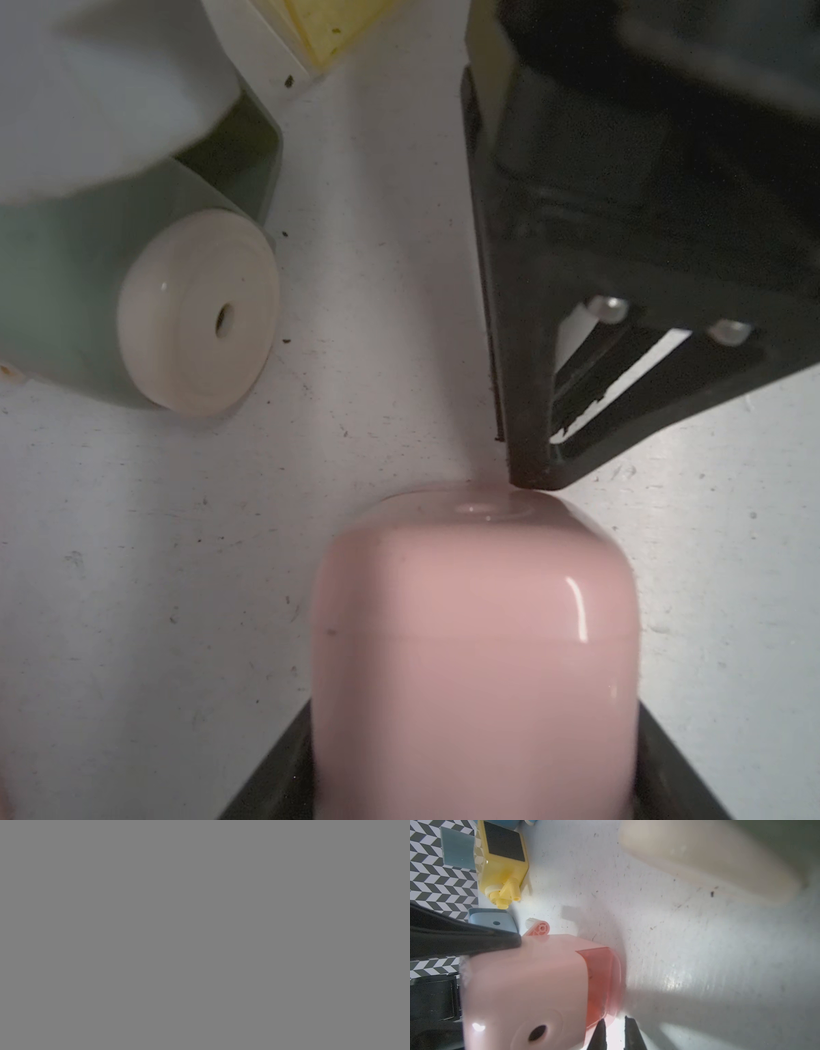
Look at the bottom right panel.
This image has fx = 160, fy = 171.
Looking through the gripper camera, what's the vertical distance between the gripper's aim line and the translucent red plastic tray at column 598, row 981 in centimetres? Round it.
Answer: 2cm up
